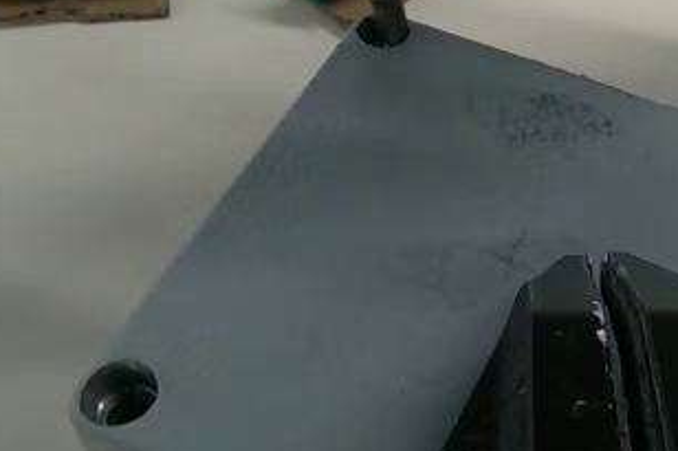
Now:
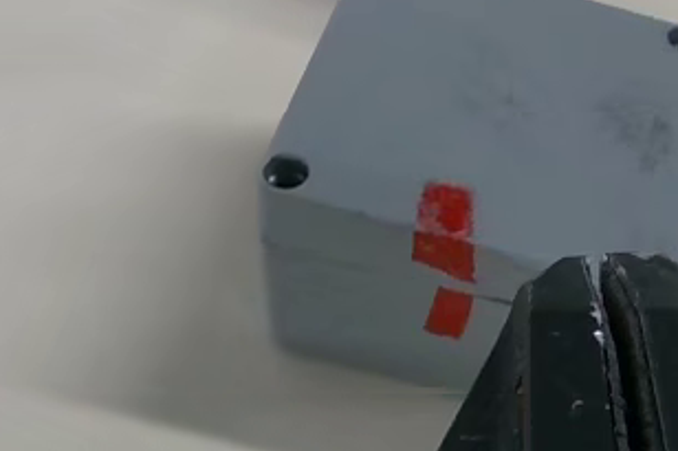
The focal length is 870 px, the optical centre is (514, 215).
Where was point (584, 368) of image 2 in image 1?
on the gripper
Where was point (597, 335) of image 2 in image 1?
on the gripper
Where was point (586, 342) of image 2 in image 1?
on the gripper
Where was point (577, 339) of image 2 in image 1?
on the gripper
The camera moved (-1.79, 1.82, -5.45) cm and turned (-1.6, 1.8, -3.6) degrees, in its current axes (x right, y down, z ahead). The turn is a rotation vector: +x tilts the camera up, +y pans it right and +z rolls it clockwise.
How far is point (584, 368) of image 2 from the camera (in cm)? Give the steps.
In image 1: it moves with the camera, so can't triangulate
Depth by eye: about 7.1 cm
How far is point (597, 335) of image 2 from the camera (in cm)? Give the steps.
In image 1: it moves with the camera, so can't triangulate
Depth by eye: about 7.5 cm
